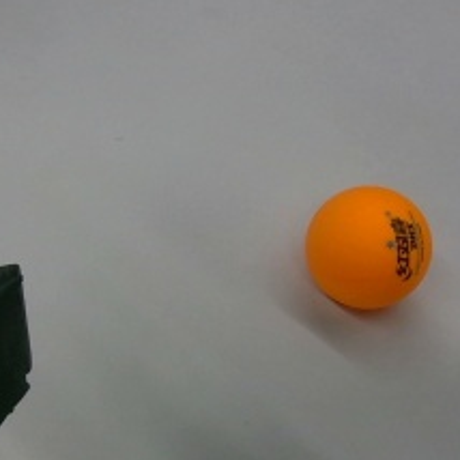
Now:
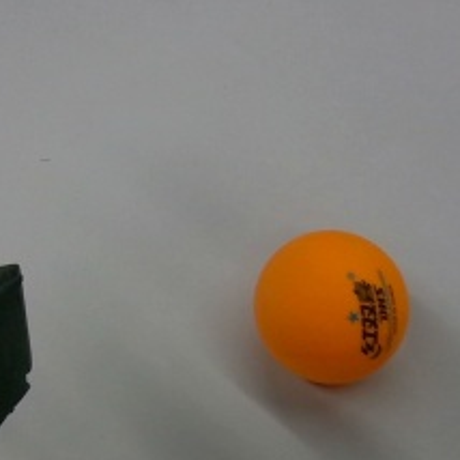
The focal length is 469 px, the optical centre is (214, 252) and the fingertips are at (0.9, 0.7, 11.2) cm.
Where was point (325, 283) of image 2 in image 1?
[365, 221]
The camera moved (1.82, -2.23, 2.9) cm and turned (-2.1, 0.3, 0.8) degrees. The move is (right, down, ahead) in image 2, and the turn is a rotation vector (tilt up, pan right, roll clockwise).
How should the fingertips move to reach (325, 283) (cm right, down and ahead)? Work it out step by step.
Match in image 1: (365, 221)
Lens distortion: small
With the camera's turn undone = (365, 221) rotated by (2.1, -0.3, -0.8) degrees = (362, 202)
Parallax in y = 202 - 283 = -81 px
Pixels from centre = 202 - 252 = -50 px
Depth = (focal length × move down - pixels from centre × move ahead) / parallax = (469 × (-2.23) - (-50) × 2.9) / (-81) = (-1045.87 - (-145)) / (-81) = -900.87 / (-81) = 11.1 cm
Right of the camera = (x - centre x) × depth / focal length = (325 - 214) × 11.1 / 469 = 2.6 cm
Down from the camera = (y - centre y) × depth / focal length = (283 - 252) × 11.1 / 469 = 0.7 cm
Offset = (right, down, depth) - fingertips = (2.6, 0.7, 11.1) - (0.9, 0.7, 11.2) = (1.7, 0.0, -0.1) cm
Would closing now pinch that exact spot? yes
